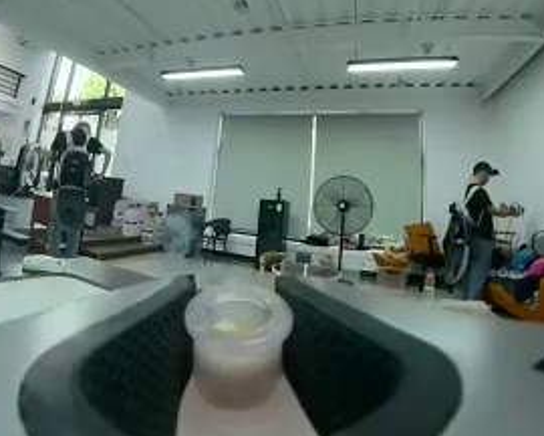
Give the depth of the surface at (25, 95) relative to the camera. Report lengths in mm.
5020mm
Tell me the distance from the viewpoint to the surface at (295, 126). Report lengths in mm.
5336mm
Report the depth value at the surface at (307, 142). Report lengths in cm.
531.4cm
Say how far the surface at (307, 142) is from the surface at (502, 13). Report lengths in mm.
3575mm
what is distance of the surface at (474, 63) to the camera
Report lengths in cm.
345.6cm
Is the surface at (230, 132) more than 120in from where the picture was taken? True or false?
true
